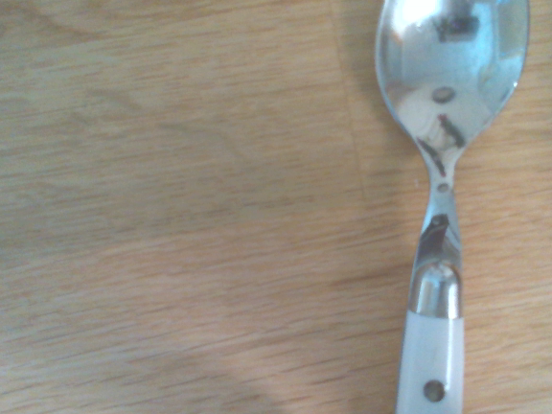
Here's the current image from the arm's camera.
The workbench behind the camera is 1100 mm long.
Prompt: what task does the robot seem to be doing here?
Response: It looks like it may be about to pick up the spoon, but no grasp is visible yet.

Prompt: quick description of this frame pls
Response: A shiny metal spoon with a white handle lies on a light wood-grain surface, toward the right side of the view.

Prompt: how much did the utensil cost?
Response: Can't tell from the photo.

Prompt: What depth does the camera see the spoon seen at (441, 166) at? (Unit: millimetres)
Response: Approx. 137 mm

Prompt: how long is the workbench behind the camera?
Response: The workbench behind the camera is 1100 mm long.

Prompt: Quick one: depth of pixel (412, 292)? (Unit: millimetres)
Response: Approx. 134 mm

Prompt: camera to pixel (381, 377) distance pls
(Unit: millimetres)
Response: Approx. 148 mm

